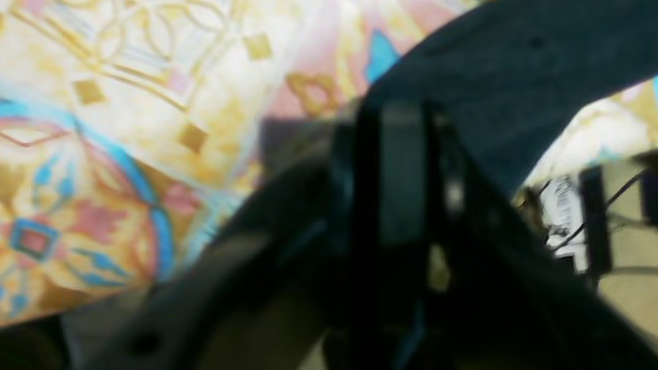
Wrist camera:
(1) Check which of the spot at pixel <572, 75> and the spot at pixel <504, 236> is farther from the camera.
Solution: the spot at pixel <572, 75>
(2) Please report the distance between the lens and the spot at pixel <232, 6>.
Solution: 15.9 cm
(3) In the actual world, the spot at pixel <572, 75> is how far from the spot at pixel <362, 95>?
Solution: 6.2 cm
